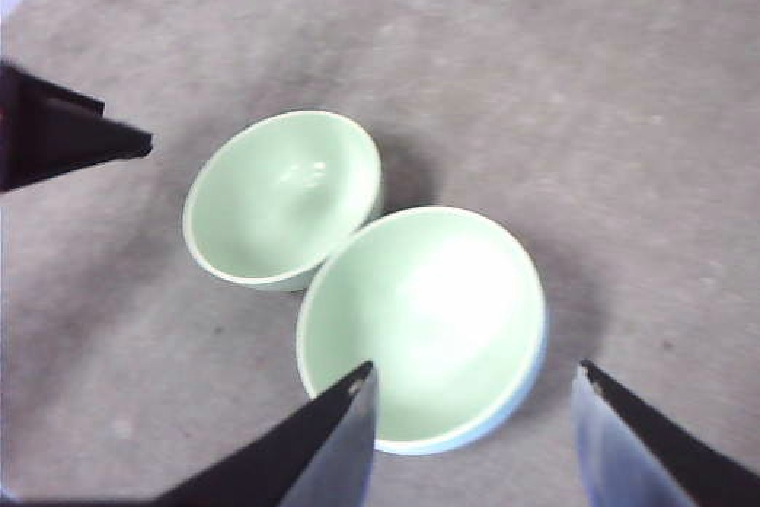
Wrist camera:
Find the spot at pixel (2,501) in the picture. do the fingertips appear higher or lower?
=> higher
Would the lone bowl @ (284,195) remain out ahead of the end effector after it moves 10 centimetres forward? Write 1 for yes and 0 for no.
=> 1
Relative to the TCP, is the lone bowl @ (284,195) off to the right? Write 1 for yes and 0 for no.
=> 0
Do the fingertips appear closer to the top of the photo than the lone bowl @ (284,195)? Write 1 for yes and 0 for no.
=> 0
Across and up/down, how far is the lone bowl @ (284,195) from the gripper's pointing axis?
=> left 14.5 centimetres, down 6.9 centimetres
